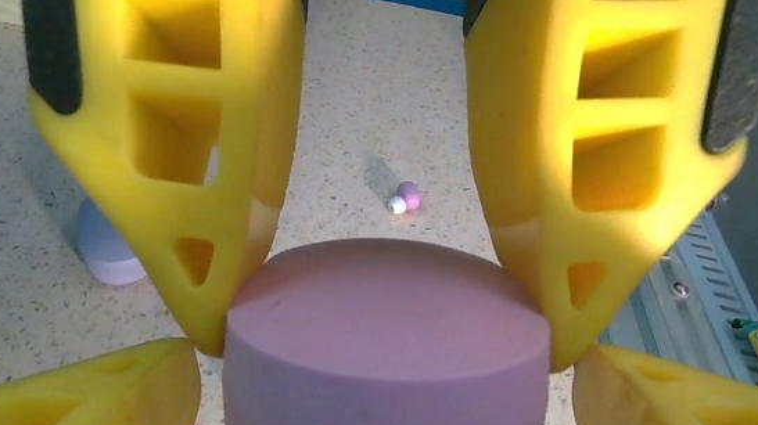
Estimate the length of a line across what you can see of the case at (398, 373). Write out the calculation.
Real size ≈ 3.5 cm
Endpoints: (223, 373), (548, 373)
Apparent size = 548 − 223 = 325 px
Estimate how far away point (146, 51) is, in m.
0.063
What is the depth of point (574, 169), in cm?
8.0
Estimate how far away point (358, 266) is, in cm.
7.4
